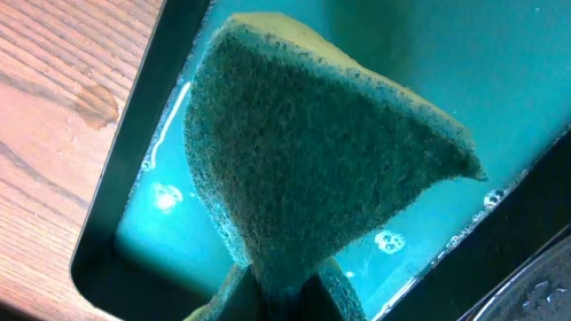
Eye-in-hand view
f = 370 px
- What's farther from the viewpoint: the spot at column 429, row 95 or the spot at column 464, row 163?
- The spot at column 429, row 95, it's more distant.
- Seen from the camera, which is farther off, the spot at column 546, row 88 or the sponge located at column 312, row 165?
- Looks like the spot at column 546, row 88.
- Between the spot at column 310, row 79 and the spot at column 351, row 273, which is further from where the shot was taken?
- My answer is the spot at column 351, row 273.
- Pick the nearer of the spot at column 51, row 88 and the spot at column 284, row 173.
- Looks like the spot at column 284, row 173.
- If you stretched a string from the spot at column 351, row 273 straight to the sponge located at column 312, row 165, how long would it be?
- Close to 173 millimeters.
- Now find how far the spot at column 429, row 95 is from the spot at column 51, row 88.
- It's about 204 millimeters.
